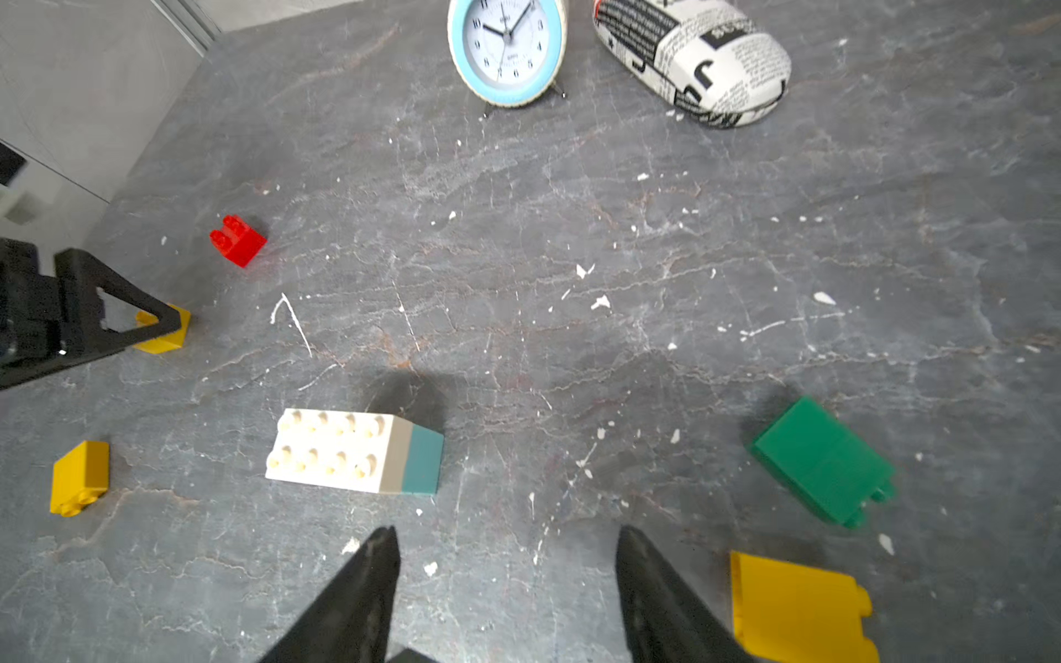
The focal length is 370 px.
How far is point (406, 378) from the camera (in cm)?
24.3
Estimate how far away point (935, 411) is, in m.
0.163
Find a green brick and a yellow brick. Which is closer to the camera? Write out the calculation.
Green brick: pixel (808, 450), depth ≈ 15.8 cm
Yellow brick: pixel (79, 471), depth ≈ 27.8 cm
Depths: 15.8 < 27.8
Closer: green brick
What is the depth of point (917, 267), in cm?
18.4
